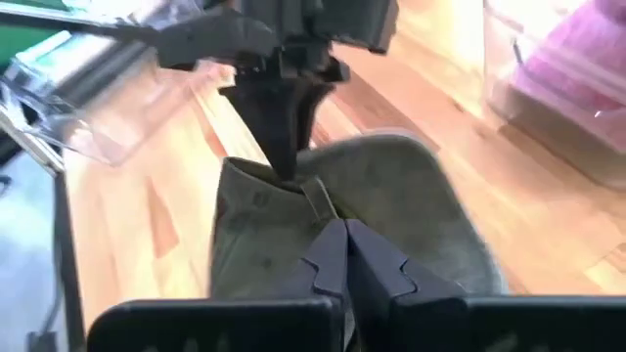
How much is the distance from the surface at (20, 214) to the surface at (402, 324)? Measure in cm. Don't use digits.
two hundred fifty-nine centimetres

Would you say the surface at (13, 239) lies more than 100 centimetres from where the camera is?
yep

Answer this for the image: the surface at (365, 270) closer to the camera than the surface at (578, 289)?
yep

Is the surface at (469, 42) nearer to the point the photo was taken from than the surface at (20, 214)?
yep

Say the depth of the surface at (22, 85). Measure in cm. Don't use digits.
forty-nine centimetres

